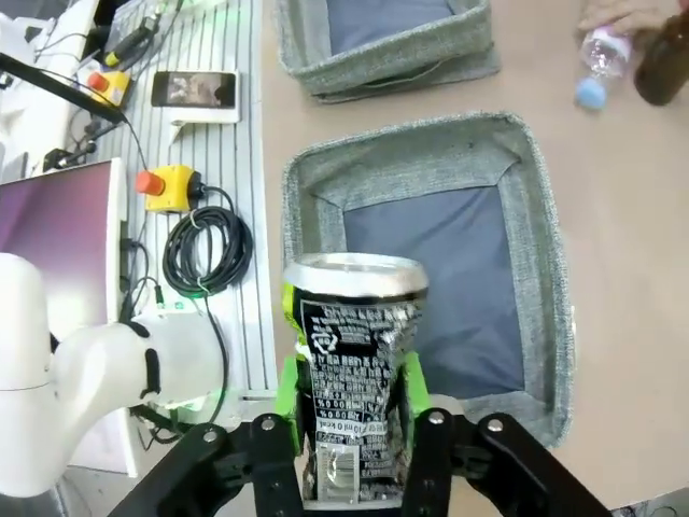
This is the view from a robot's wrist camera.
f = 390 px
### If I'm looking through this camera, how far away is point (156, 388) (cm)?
About 44.0 cm.

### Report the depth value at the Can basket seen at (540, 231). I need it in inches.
About 11.8 in.

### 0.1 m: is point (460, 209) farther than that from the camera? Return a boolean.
True

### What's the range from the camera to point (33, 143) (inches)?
About 26.6 in.

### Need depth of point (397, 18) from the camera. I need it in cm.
About 40.0 cm.

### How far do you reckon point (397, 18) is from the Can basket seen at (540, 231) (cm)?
About 30.6 cm.

